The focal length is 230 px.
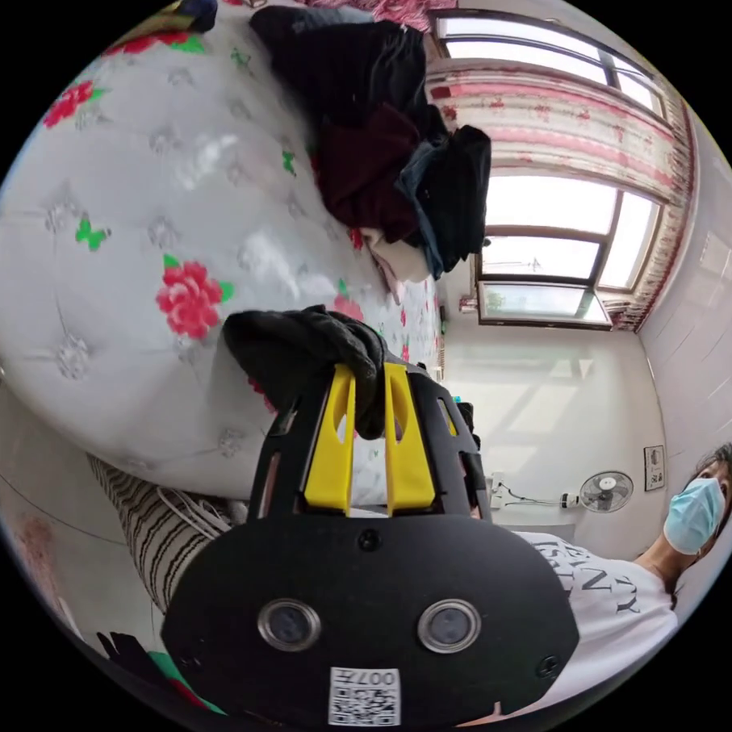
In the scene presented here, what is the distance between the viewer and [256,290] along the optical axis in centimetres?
27.5

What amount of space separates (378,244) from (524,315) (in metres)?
2.189

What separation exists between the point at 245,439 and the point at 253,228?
0.278 m

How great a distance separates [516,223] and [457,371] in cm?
161.6

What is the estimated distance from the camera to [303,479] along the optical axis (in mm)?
66

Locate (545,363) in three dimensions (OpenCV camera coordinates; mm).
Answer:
(1817, -23, 1876)

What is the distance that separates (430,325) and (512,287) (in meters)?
1.312

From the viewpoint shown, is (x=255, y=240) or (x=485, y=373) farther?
(x=485, y=373)

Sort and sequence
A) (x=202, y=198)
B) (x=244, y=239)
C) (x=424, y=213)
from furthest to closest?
(x=424, y=213) → (x=244, y=239) → (x=202, y=198)

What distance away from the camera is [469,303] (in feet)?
7.206

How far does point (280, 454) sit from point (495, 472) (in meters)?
2.148

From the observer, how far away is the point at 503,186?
4.412ft

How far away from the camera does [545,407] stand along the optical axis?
1.716m

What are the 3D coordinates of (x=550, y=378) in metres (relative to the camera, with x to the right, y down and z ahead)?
(1.817, 0.131, 1.799)

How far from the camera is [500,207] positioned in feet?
5.032

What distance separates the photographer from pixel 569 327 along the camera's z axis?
5.561 feet

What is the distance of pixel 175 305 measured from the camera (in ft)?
0.576

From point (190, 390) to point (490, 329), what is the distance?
8.676ft

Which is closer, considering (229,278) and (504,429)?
(229,278)

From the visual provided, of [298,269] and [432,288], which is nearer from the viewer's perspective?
[298,269]

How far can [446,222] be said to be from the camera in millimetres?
497

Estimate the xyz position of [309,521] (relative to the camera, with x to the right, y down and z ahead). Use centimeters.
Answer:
(-1.5, 4.0, 5.0)

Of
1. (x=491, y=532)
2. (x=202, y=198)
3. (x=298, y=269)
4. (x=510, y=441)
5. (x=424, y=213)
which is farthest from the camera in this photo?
(x=510, y=441)
